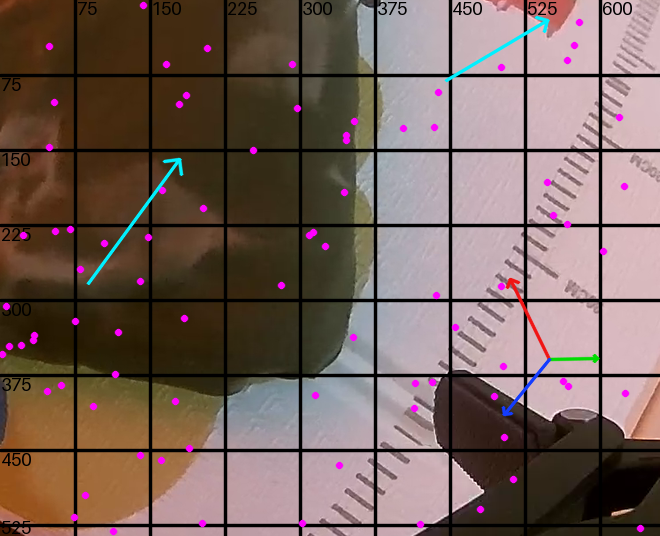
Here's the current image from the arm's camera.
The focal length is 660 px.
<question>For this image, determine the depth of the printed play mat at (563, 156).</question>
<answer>0.405 meters</answer>
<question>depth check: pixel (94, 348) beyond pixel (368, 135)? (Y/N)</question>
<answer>N</answer>
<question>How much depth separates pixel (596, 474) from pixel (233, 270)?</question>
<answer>0.222 meters</answer>
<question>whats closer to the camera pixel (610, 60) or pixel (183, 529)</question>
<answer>Pixel (183, 529)</answer>
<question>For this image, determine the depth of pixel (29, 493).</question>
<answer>0.325 meters</answer>
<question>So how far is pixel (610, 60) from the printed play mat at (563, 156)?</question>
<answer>0.102 meters</answer>
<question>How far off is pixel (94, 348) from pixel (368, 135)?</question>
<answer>0.207 meters</answer>
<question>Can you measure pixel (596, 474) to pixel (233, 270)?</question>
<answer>0.238 meters</answer>
